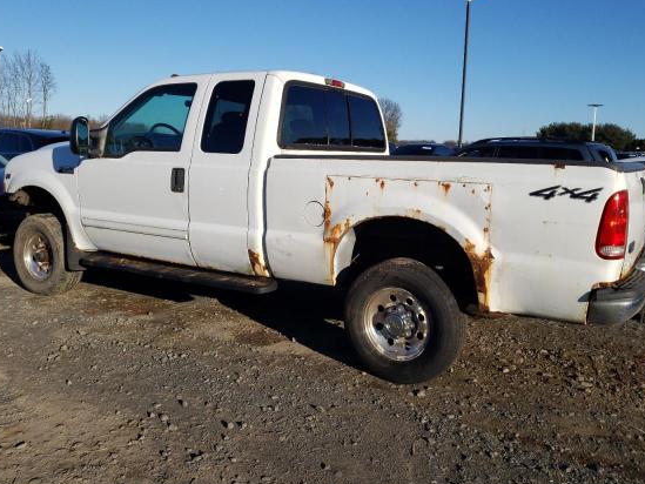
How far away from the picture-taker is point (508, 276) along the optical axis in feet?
12.5

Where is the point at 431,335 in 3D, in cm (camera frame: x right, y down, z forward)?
(73, 63, 409)

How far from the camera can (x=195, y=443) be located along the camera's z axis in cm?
339

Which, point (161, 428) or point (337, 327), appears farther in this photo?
point (337, 327)

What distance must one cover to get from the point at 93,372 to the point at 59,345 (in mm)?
697

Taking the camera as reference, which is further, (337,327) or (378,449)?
(337,327)

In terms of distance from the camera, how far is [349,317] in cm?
436

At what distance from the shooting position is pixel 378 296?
4.28 metres

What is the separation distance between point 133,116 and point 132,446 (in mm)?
3236

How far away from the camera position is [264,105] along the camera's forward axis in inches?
188

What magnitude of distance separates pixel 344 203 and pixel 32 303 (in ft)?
11.8

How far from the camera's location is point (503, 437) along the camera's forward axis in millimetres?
3515

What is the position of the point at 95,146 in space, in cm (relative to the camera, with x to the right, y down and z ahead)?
(-205, -87, 559)

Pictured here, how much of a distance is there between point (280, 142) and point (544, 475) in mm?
2977

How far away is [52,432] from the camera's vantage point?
3.48 m

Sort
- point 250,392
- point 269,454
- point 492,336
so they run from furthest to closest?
point 492,336 > point 250,392 > point 269,454

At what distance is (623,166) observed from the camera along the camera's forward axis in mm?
3597

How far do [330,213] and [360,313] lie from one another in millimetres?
735

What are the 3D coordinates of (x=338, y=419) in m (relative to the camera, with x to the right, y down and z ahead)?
(0.10, 1.08, 3.71)

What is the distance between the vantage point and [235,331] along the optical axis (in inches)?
209

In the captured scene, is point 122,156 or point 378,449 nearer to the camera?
point 378,449

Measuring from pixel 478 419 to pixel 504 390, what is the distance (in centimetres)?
55

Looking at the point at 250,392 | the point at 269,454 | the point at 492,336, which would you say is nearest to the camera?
the point at 269,454
